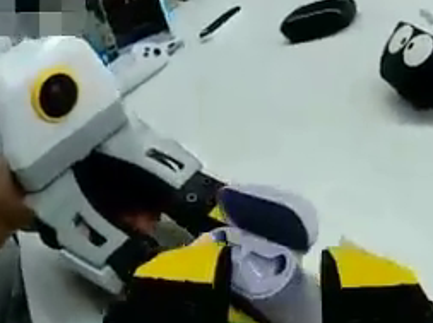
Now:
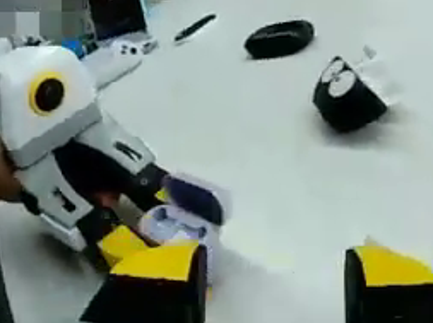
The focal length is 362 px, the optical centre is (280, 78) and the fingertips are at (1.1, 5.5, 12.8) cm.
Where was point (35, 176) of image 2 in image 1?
[50, 201]
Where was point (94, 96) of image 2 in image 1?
[118, 97]
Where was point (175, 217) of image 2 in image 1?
[240, 242]
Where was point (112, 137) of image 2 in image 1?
[143, 144]
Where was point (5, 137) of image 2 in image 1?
[8, 154]
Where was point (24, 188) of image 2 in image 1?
[39, 217]
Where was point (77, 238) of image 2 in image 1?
[111, 279]
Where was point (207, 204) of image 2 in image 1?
[285, 223]
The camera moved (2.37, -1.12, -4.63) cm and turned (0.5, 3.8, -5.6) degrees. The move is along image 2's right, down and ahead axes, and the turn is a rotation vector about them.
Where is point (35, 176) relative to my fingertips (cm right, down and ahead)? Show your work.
Match in image 1: (50, 201)
Lens distortion: too large to triangulate
Estimated depth ≈ 18.6 cm
Right of the camera ≈ -15.7 cm
Down from the camera ≈ 6.3 cm
From the fingertips = (right, down, depth) - fingertips = (-15.7, 6.3, 18.6) - (1.1, 5.5, 12.8) = (-16.8, 0.8, 5.8) cm
Between the fingers? no
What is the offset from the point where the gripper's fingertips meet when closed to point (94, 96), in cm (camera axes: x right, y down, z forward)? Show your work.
Match in image 1: (118, 97)
Lens distortion: too large to triangulate
Estimated depth ≈ 22.4 cm
Right of the camera ≈ -12.7 cm
Down from the camera ≈ 1.3 cm
From the fingertips = (right, down, depth) - fingertips = (-12.7, 1.3, 22.4) - (1.1, 5.5, 12.8) = (-13.8, -4.2, 9.6) cm
Between the fingers? no
